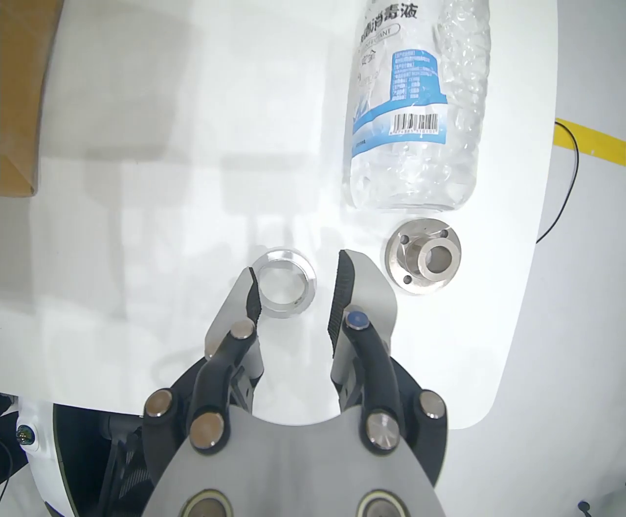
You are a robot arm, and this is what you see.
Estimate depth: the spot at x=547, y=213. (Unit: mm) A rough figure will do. 776 millimetres
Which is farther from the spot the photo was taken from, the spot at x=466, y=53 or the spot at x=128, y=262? the spot at x=128, y=262
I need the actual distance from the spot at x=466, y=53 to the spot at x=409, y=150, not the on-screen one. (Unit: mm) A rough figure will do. 68 millimetres
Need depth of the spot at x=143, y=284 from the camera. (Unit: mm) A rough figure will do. 179 millimetres
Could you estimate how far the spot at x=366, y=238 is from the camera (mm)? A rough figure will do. 179 millimetres
